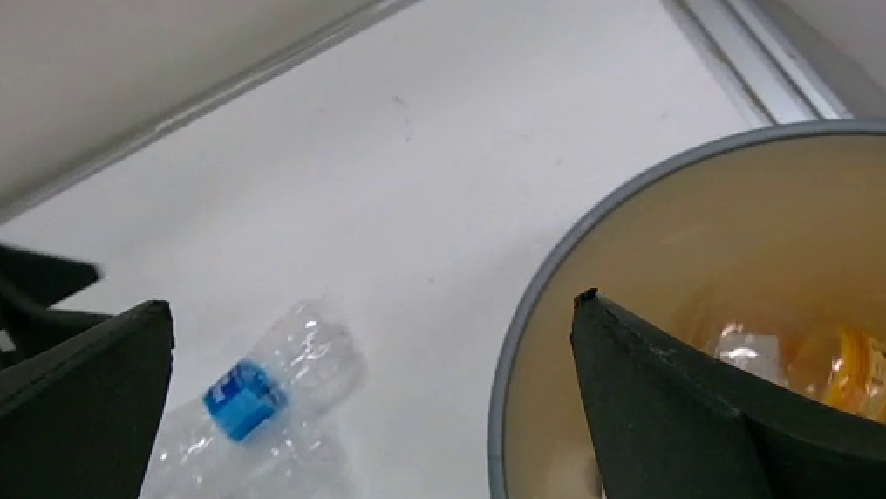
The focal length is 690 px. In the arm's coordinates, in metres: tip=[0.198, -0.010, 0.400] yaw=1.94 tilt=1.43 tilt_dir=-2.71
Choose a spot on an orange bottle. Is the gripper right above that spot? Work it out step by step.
Orange bottle: pixel (857, 367)
Where the gripper would land: (571, 481)
Offset right in the image ~ 0.136 m
Offset up in the image ~ 0.050 m
Image right, in the arm's axes = (cos(yaw), sin(yaw)) = (cos(1.94), sin(1.94)) = (-0.361, 0.933)
Image up, in the arm's axes = (-sin(yaw), cos(yaw)) = (-0.933, -0.361)
Move = offset right * image right + offset up * image up = 0.136 * (-0.361, 0.933) + 0.050 * (-0.933, -0.361) = (-0.096, 0.109) m
Goal = tip + move = (0.198, -0.010) + (-0.096, 0.109) = (0.102, 0.099) m
Distance to move = sqrt((-0.096)**2 + 0.109**2) = 0.145 m
Lined up (within 0.02 m)? 0.145 >= 0.02, so no
